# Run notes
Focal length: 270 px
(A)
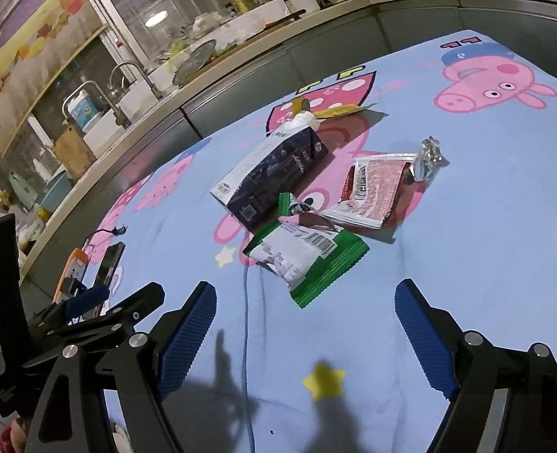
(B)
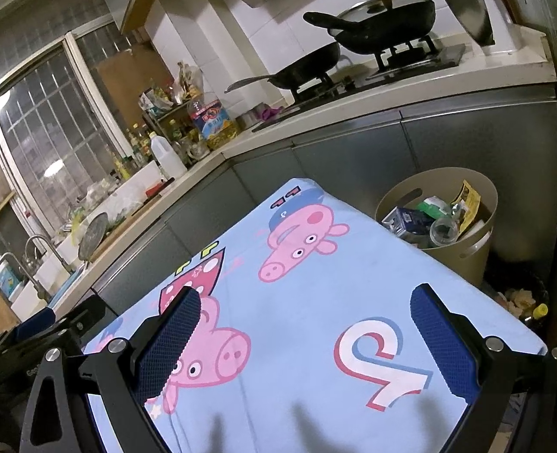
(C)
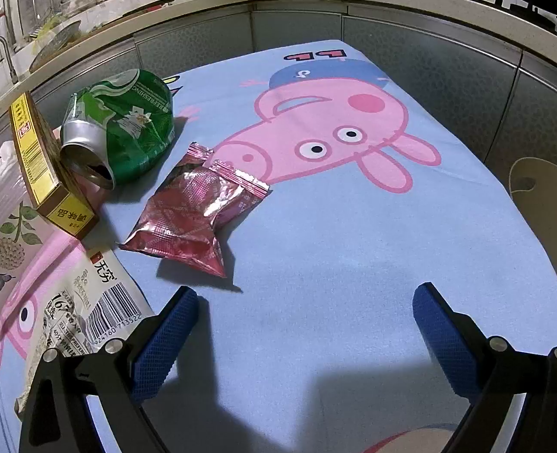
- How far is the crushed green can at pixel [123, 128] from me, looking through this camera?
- I'd estimate 0.151 m.
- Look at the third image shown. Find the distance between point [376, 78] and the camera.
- Estimated at 0.234 m.
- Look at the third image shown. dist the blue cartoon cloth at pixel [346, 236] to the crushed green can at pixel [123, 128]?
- 0.159 m
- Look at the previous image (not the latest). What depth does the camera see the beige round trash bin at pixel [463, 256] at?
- Depth: 0.300 m.
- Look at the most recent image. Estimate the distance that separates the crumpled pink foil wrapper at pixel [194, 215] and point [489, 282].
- Straight line: 0.154 m.
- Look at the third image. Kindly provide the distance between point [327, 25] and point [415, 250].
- Around 0.584 m.
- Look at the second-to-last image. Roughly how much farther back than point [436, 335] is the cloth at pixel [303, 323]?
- By about 0.226 m.
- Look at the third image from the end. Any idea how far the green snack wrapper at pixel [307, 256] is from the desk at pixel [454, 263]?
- Roughly 0.101 m in a straight line.
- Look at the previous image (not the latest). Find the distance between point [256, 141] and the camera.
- Somewhere near 0.877 m.
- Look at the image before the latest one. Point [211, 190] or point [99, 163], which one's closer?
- Point [211, 190].
